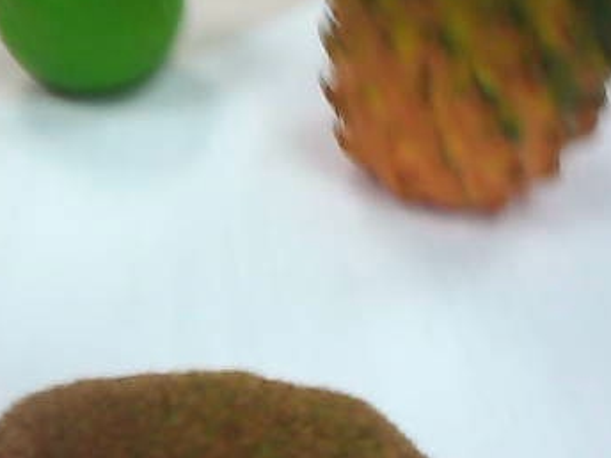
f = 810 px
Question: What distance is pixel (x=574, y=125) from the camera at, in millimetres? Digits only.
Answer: 259

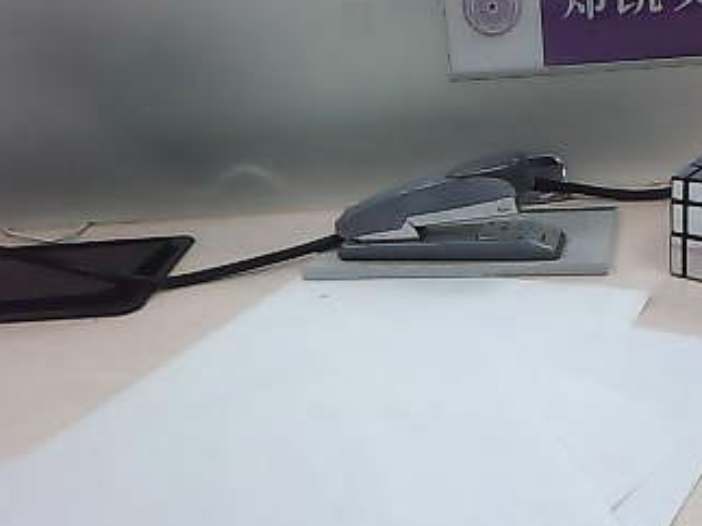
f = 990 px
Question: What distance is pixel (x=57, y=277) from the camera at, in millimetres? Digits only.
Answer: 635

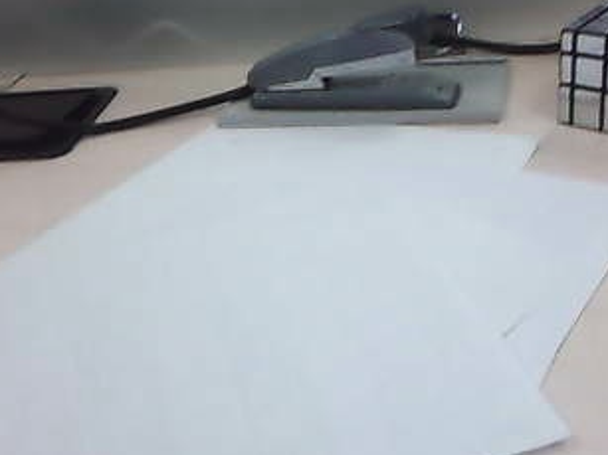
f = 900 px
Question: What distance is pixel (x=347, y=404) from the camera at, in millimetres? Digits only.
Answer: 337

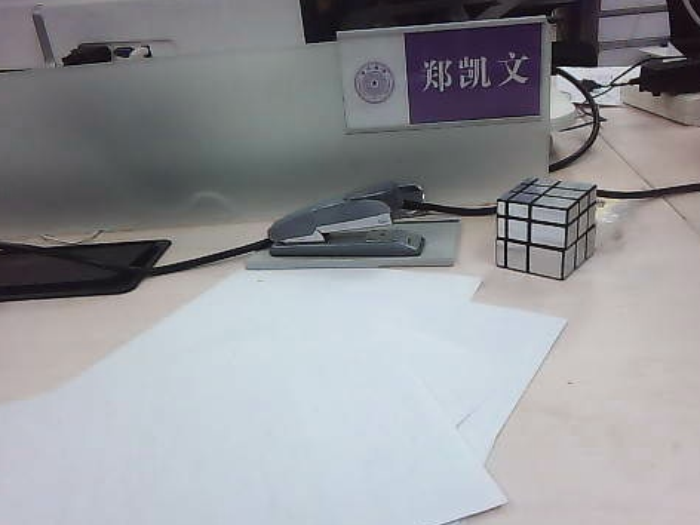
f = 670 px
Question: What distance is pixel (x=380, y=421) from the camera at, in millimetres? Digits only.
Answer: 371

